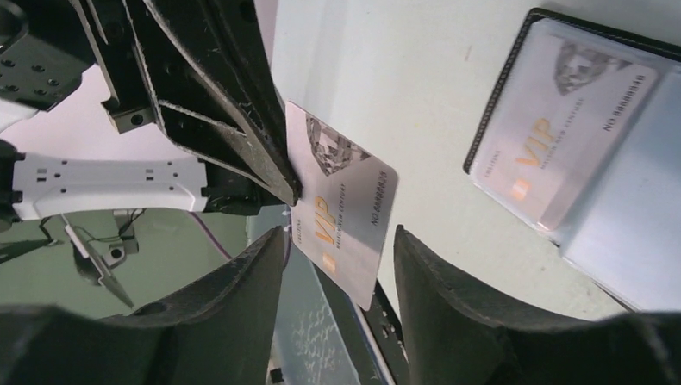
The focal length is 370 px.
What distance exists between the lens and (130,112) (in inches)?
7.00

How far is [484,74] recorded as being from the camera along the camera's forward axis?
23.7 cm

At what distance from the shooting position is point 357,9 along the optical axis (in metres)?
0.383

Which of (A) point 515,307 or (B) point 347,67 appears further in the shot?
(B) point 347,67

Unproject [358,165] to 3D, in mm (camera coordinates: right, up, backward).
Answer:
(6, 9, -123)

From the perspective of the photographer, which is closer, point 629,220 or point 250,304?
point 250,304

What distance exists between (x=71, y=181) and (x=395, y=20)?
1.258ft

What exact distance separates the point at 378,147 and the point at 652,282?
0.249 m

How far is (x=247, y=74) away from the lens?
153 millimetres

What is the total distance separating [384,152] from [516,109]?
0.169 m

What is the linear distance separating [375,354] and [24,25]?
39.5 centimetres

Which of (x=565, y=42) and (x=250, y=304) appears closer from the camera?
(x=250, y=304)

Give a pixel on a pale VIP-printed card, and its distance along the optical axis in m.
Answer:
(342, 195), 0.138 m

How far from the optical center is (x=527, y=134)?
0.634 ft

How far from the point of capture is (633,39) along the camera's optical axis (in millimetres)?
158

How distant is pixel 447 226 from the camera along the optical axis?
0.282 metres

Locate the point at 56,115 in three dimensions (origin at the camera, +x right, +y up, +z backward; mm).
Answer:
(-512, 138, -665)

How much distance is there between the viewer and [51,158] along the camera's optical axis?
0.411 metres
